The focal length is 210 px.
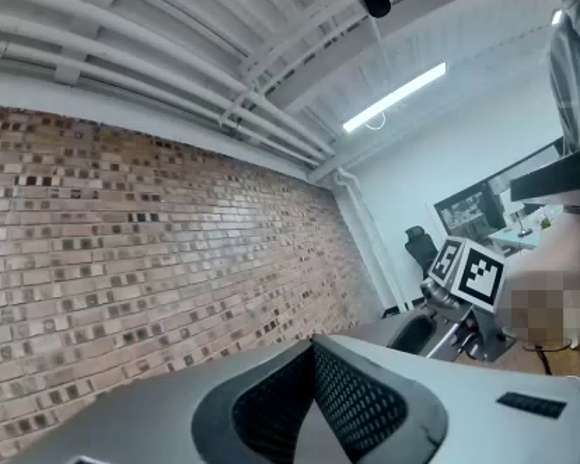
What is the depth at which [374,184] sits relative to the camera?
3.130 meters

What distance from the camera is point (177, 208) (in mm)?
1158

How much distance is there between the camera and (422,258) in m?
2.550

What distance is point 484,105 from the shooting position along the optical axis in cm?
213.5

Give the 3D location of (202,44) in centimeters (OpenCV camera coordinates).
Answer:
(-66.9, -133.6, 117.2)

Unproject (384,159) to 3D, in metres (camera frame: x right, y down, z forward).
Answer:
(1.485, -1.164, 3.030)

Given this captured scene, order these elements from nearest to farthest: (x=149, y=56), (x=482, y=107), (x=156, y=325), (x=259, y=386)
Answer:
(x=259, y=386)
(x=156, y=325)
(x=149, y=56)
(x=482, y=107)

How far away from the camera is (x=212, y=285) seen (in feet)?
3.721

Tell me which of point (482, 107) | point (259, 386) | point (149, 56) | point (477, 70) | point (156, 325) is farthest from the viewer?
point (482, 107)

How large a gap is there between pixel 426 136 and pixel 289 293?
3055 mm

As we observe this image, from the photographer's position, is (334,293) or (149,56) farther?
(334,293)

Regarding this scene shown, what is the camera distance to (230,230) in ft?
4.648

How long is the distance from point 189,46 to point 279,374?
1818 mm

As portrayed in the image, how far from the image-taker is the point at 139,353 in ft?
2.331

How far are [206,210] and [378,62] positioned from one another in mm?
2294

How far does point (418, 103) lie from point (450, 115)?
87.0cm

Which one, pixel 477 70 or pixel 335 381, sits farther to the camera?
pixel 477 70

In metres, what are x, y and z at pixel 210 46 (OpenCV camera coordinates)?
(-0.624, -1.356, 1.227)

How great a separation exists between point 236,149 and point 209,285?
4.195 feet

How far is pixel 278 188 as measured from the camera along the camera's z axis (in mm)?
2160

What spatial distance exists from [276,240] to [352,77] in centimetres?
194.3

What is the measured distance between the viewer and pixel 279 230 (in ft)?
6.101
